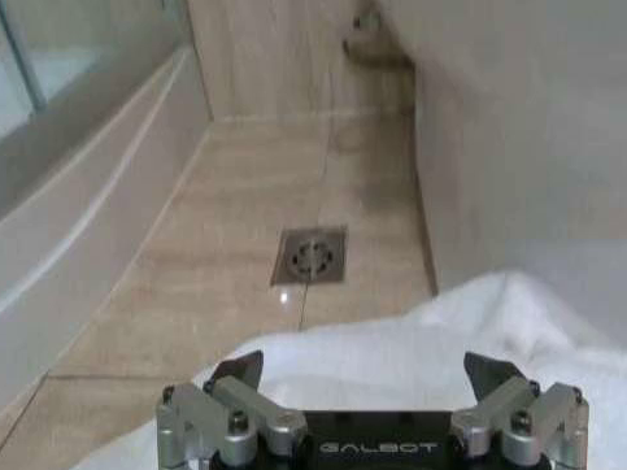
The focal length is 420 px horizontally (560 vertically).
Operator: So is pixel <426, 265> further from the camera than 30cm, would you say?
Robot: Yes
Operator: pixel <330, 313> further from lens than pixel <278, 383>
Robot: Yes
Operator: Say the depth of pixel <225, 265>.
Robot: 59.7cm
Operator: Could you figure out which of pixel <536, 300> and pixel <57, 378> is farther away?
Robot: Pixel <57, 378>
